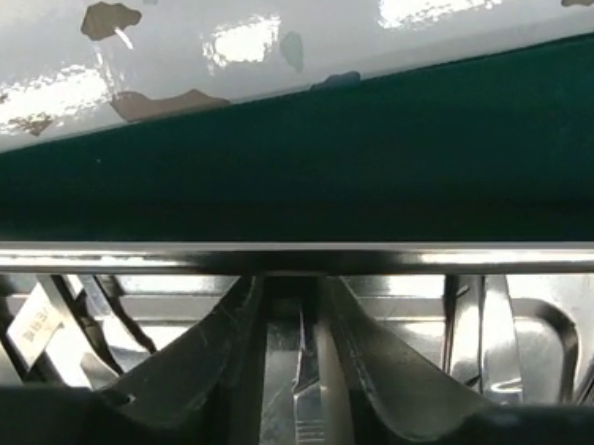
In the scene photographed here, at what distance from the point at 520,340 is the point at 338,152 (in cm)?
6.2

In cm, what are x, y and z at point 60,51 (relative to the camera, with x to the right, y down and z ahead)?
(-5.3, -3.8, 13.7)

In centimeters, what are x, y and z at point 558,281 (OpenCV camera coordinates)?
(6.0, 1.4, 14.4)

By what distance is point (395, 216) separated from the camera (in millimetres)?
142

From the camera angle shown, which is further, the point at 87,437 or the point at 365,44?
the point at 365,44

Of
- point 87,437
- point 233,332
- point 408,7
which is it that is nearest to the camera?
point 87,437

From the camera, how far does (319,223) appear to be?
0.458ft

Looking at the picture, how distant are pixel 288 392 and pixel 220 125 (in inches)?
2.65

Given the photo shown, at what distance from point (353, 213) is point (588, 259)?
52mm

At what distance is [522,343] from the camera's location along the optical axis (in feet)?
0.488

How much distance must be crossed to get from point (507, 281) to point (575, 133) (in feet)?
0.120

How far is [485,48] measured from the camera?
0.135 m

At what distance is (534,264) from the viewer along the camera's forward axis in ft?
0.369

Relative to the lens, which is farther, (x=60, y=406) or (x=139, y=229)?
(x=139, y=229)

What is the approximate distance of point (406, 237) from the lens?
130 mm

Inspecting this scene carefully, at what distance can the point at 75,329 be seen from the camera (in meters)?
0.150

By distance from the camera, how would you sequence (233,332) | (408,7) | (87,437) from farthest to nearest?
(408,7), (233,332), (87,437)

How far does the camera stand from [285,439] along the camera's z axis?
6.41 inches

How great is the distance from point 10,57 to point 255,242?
2.73 inches

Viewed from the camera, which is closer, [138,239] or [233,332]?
[233,332]

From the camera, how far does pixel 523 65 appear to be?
133mm

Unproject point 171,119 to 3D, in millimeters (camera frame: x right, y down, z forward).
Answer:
(-28, -23, 140)

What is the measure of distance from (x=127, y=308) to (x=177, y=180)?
34mm
